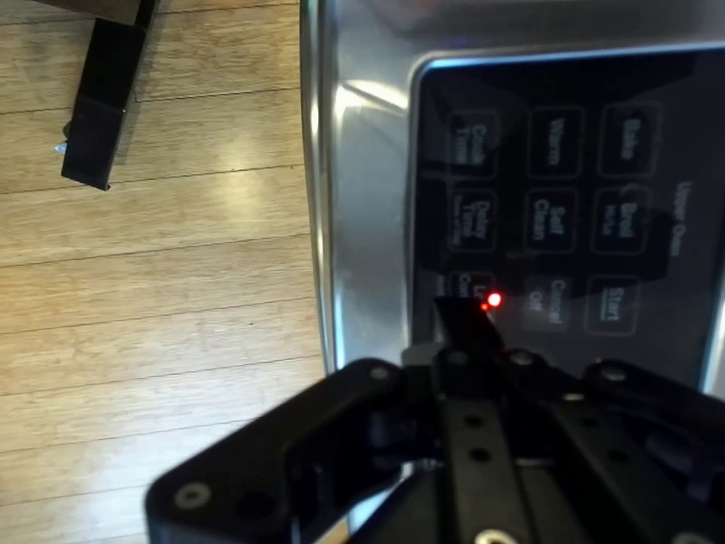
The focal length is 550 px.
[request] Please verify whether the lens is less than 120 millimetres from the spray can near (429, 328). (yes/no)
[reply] can't see any spray can
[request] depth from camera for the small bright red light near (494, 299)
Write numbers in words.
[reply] one hundred seventy-four millimetres
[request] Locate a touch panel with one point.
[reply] (667, 317)
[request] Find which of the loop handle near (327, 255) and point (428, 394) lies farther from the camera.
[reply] no loop handle in this image
